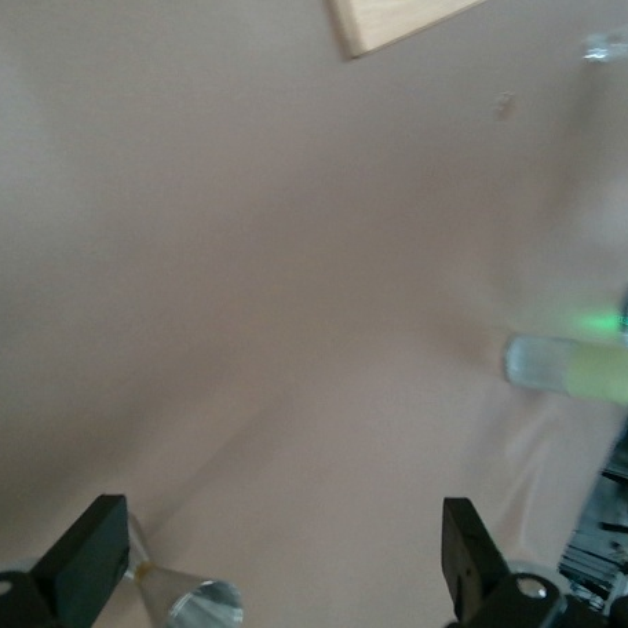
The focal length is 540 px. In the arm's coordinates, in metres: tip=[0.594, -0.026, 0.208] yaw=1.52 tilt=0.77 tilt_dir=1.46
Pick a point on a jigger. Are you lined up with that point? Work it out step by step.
Jigger: at (186, 605)
Spot straight below the gripper: (52, 379)
Offset right in the picture ≈ 0.025 m
Offset up in the picture ≈ -0.109 m
Picture right, in the arm's axes = (cos(yaw), sin(yaw)) = (cos(1.52), sin(1.52)) = (0.051, 0.999)
Picture up, in the arm's axes = (-sin(yaw), cos(yaw)) = (-0.999, 0.051)
Move = offset right × picture right + offset up × picture up = 0.025 × (0.051, 0.999) + (-0.109) × (-0.999, 0.051) = (0.110, 0.019) m
New position = tip + move = (0.594, -0.026) + (0.110, 0.019) = (0.704, -0.007) m
Length of the move = √(0.110² + 0.019²) = 0.112 m
Lined up (within 0.02 m)? 0.112 ≥ 0.02, so no
